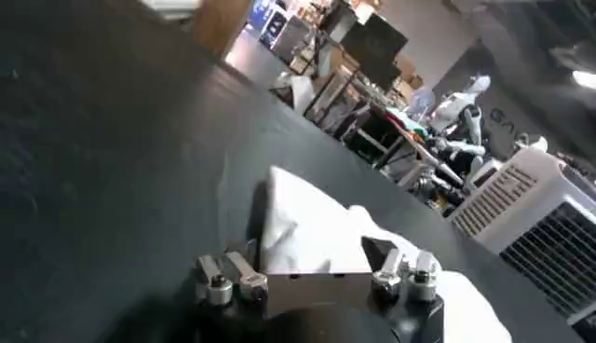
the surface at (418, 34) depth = 241.4 inches
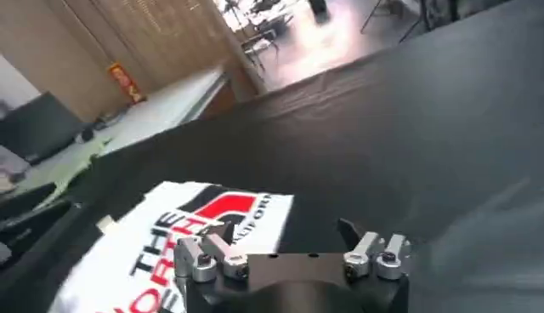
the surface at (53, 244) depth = 20.0 inches
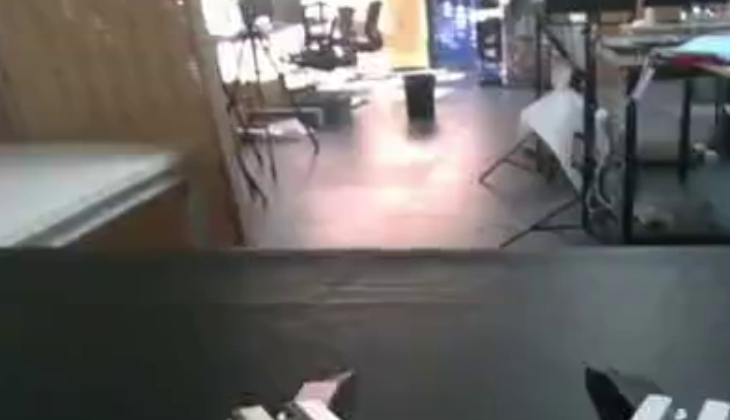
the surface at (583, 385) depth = 15.3 inches
